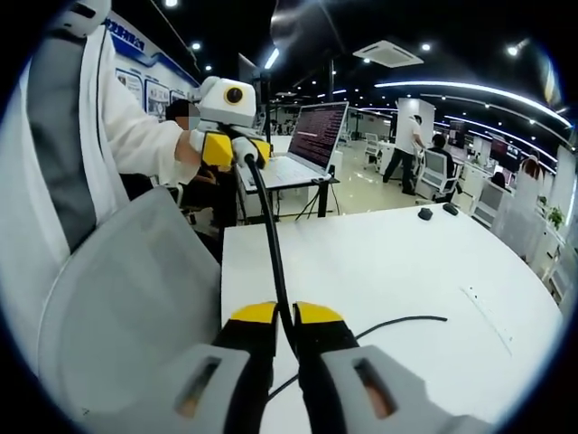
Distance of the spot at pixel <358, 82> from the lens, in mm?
4125 mm

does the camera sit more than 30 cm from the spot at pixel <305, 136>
Yes

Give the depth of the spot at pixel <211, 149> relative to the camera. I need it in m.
0.156 m

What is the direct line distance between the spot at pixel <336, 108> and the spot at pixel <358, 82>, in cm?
535.5 cm

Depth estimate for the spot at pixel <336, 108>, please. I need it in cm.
51.7 cm

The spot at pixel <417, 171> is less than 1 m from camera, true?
No

